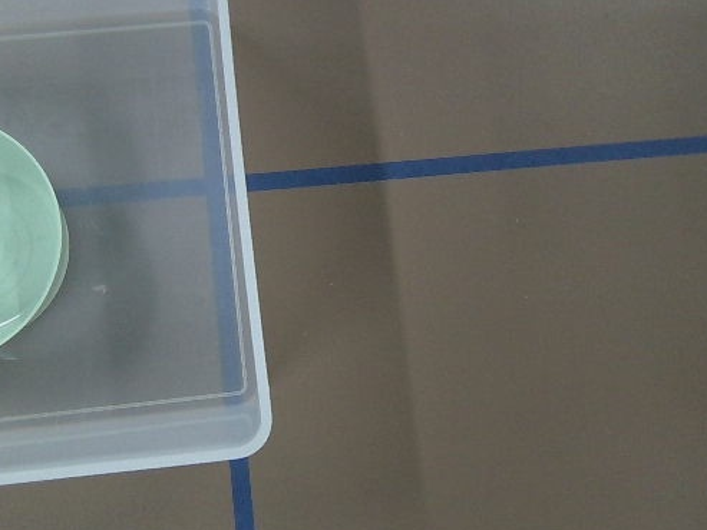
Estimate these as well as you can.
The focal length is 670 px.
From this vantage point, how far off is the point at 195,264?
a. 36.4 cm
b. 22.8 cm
a.
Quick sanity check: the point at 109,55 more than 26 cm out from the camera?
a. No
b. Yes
b.
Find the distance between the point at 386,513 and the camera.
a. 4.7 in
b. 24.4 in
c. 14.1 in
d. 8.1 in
c.
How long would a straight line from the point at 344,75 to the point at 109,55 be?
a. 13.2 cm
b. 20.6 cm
a.
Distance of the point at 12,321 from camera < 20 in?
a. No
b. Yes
b.
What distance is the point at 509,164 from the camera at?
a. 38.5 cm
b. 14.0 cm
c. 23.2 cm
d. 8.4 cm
a.
